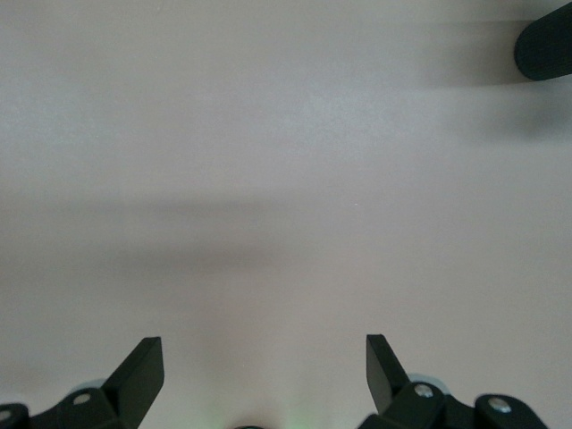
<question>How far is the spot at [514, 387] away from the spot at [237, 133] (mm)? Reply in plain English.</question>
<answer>The real-world distance between the spot at [514, 387] and the spot at [237, 133] is approximately 726 mm.</answer>
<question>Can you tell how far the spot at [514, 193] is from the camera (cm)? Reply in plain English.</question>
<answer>Seen from the camera, the spot at [514, 193] lies at a depth of 60.8 cm.</answer>
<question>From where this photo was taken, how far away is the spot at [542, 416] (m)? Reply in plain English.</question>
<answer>The depth of the spot at [542, 416] is 0.693 m.</answer>
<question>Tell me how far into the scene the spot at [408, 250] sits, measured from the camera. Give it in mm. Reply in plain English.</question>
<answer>The spot at [408, 250] is at a depth of 626 mm.</answer>
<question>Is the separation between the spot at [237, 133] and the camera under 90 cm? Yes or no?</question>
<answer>Yes.</answer>
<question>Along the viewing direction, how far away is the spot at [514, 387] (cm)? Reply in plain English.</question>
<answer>The distance between the lens and the spot at [514, 387] is 68.1 cm.</answer>
